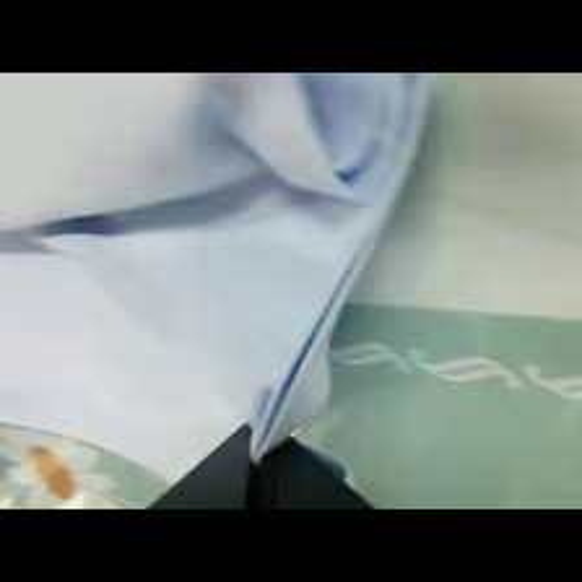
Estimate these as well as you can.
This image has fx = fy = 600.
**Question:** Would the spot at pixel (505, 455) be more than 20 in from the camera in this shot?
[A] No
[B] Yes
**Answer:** [A]

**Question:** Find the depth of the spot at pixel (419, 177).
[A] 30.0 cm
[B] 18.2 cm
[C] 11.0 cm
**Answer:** [B]

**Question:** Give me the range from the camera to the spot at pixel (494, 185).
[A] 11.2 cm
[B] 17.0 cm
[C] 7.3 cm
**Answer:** [B]

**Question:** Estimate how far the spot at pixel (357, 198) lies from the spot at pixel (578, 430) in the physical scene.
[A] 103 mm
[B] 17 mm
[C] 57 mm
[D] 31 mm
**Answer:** [A]

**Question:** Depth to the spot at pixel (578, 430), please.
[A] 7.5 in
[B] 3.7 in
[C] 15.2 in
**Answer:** [A]

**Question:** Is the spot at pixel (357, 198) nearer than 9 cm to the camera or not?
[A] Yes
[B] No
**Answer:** [B]

